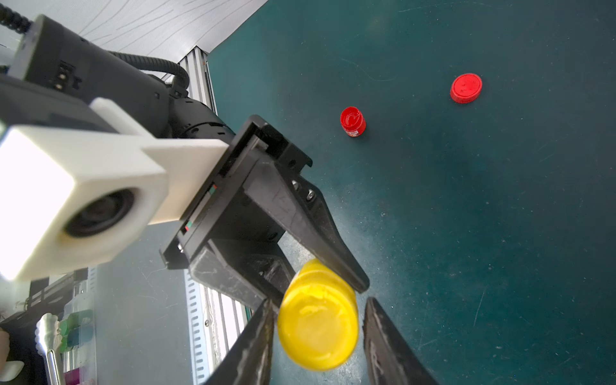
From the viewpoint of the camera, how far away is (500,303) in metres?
0.236

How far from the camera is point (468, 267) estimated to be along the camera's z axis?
0.254 metres

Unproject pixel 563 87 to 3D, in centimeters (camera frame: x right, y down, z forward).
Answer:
(29.1, -11.0, 25.1)

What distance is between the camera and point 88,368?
0.513 metres

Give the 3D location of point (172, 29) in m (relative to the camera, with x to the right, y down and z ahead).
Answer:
(-0.329, -0.345, 0.503)

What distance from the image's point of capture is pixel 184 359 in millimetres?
399

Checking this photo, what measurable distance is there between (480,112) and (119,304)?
2.613ft

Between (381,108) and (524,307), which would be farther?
(381,108)

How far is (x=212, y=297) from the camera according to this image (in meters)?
0.395

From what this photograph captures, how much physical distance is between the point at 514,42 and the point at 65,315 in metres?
1.117

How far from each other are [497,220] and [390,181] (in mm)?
127

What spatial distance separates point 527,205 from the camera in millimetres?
243

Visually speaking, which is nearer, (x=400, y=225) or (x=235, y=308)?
(x=400, y=225)

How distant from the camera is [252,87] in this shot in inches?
18.41

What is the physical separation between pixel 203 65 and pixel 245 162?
1.874 feet

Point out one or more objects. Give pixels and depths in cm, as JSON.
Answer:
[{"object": "red lid", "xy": [466, 88], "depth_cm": 28.0}, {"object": "red jar", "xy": [352, 122], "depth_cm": 31.4}]

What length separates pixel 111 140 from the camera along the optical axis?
6.6 cm

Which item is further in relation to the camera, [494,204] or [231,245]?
[494,204]
